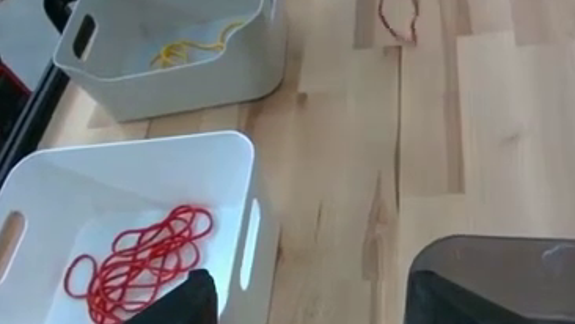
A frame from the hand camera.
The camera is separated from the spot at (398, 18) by 47 centimetres.
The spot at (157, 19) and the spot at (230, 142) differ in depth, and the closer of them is the spot at (230, 142).
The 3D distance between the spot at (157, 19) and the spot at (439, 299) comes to 52 centimetres.
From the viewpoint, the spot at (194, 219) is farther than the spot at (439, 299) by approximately 30 centimetres.
